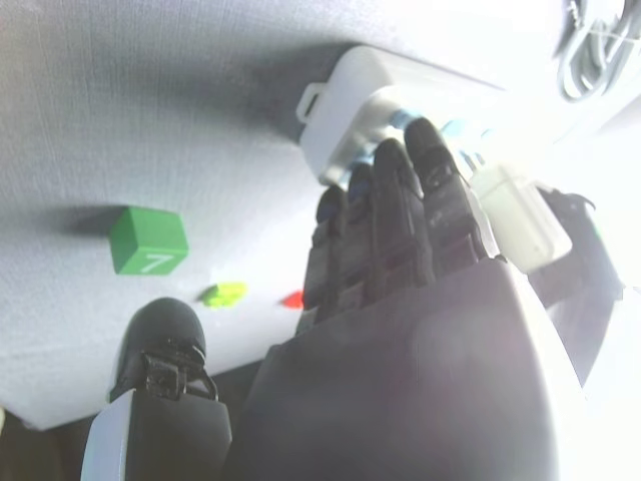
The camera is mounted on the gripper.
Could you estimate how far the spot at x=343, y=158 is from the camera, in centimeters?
16.2 centimetres from the camera.
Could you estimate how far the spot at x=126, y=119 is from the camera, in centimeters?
13.6 centimetres from the camera.
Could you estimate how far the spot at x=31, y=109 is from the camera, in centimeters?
11.7 centimetres from the camera.
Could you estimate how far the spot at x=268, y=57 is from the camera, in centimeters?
14.0 centimetres from the camera.
